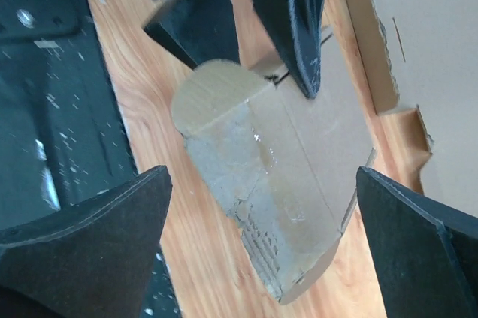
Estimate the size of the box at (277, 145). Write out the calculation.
Real size ≈ 12.9 cm
Endpoints: (252, 71), (321, 273)
Size in the image = √((321 - 252)² + (273 - 71)²) = 213 px
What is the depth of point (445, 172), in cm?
40.2
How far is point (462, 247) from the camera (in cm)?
6.8
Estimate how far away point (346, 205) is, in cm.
21.1
